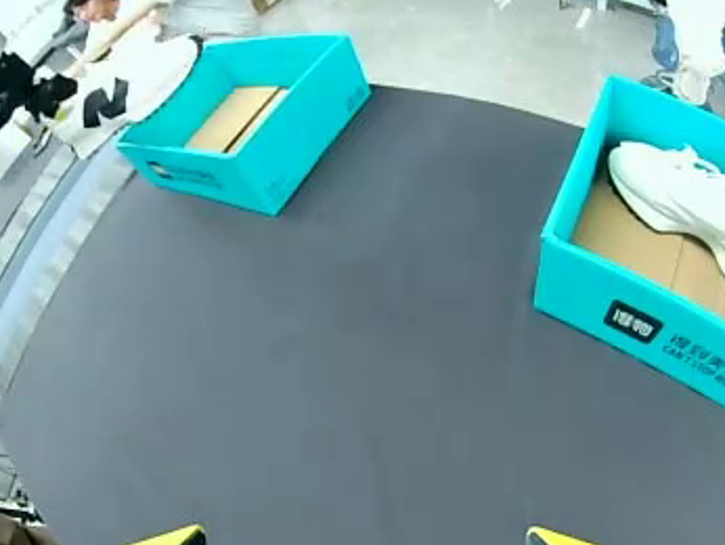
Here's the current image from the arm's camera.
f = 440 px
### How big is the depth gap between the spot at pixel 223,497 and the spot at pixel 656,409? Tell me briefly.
Looks like 9.1 cm.

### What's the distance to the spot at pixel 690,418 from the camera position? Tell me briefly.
Estimated at 36.5 cm.

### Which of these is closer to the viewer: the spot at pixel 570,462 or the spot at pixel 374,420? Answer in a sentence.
Pretty sure it's the spot at pixel 570,462.

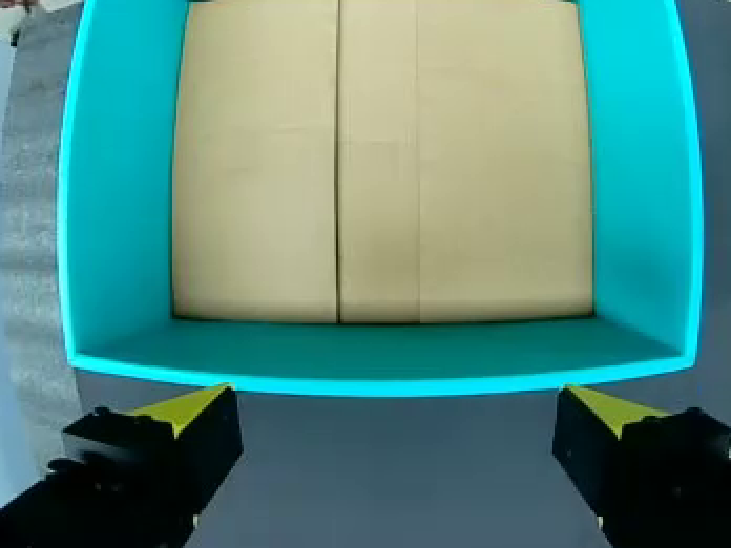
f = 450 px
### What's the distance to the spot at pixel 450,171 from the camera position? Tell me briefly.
Estimated at 33.2 cm.

